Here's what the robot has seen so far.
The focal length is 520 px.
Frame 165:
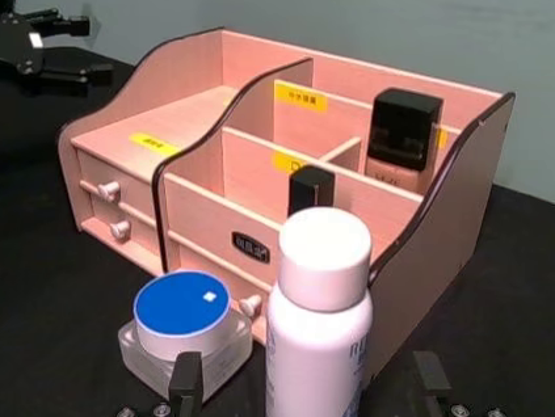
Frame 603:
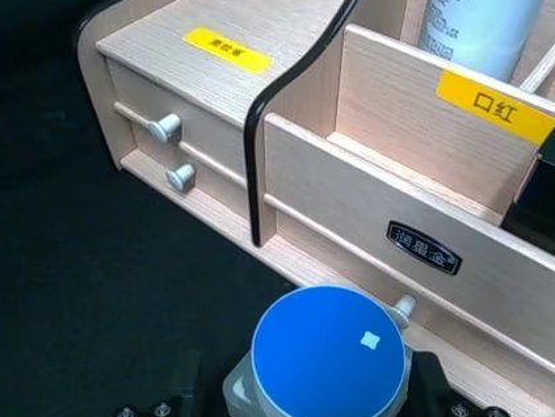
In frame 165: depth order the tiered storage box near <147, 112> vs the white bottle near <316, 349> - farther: the tiered storage box
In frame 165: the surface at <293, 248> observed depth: 0.189 m
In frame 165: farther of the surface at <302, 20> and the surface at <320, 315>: the surface at <302, 20>
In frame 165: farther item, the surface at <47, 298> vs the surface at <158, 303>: the surface at <47, 298>
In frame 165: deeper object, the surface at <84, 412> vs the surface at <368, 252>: the surface at <84, 412>
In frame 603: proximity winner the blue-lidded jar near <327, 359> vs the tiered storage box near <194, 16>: the blue-lidded jar
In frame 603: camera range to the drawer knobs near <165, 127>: 0.250 m
